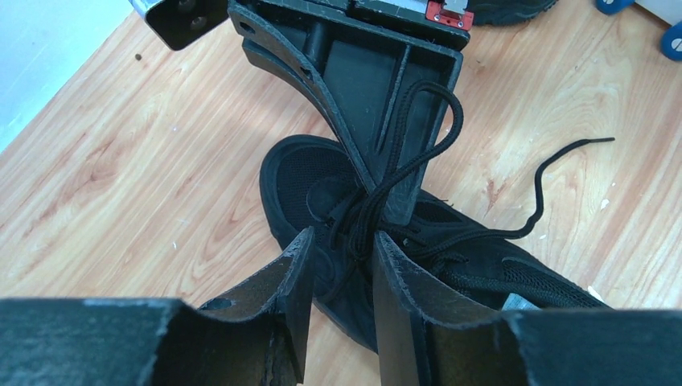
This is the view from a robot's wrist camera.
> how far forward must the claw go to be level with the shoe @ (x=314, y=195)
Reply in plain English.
The gripper's remaining advance to be level with the shoe @ (x=314, y=195) is 52 mm.
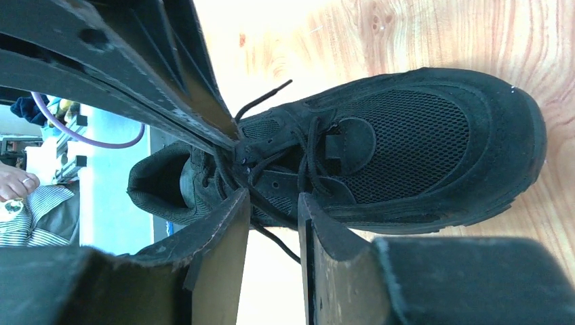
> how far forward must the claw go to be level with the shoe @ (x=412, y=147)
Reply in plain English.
The gripper's remaining advance to be level with the shoe @ (x=412, y=147) is 9 mm.
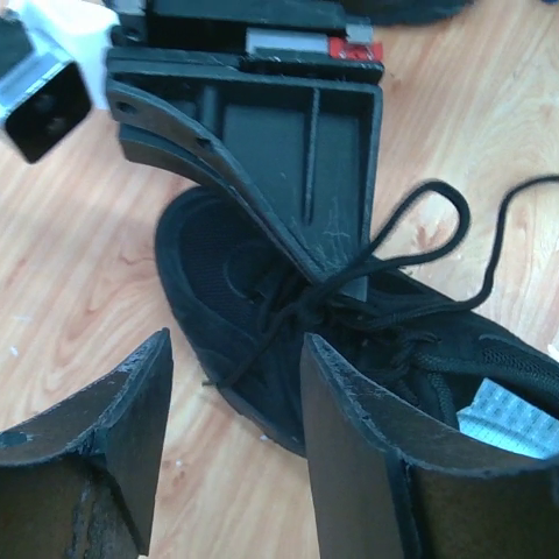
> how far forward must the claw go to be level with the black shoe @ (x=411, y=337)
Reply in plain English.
The gripper's remaining advance to be level with the black shoe @ (x=411, y=337) is 18 mm.
